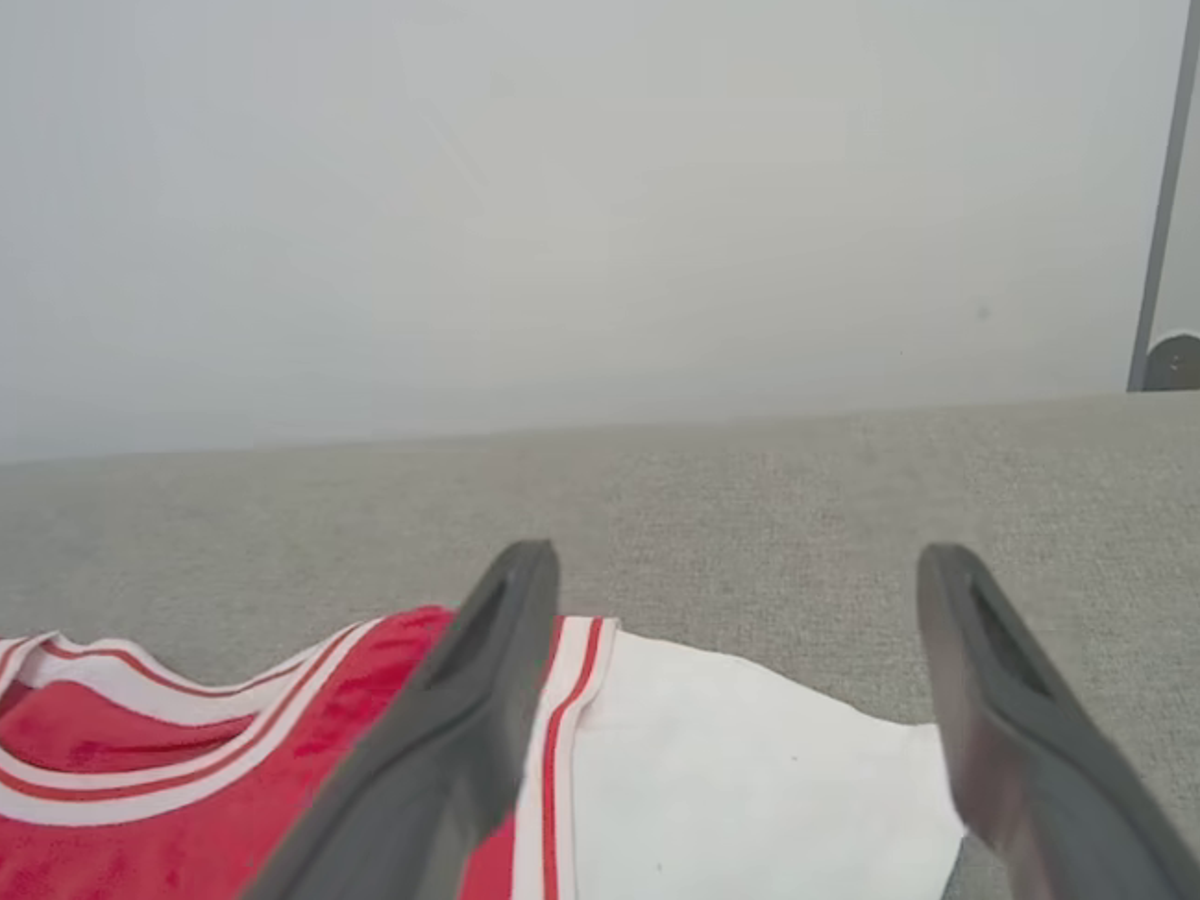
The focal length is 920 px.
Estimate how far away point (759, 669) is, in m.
0.275
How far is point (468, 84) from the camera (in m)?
0.518
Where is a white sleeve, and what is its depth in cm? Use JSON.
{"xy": [764, 817], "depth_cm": 24.5}
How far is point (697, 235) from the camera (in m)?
0.563
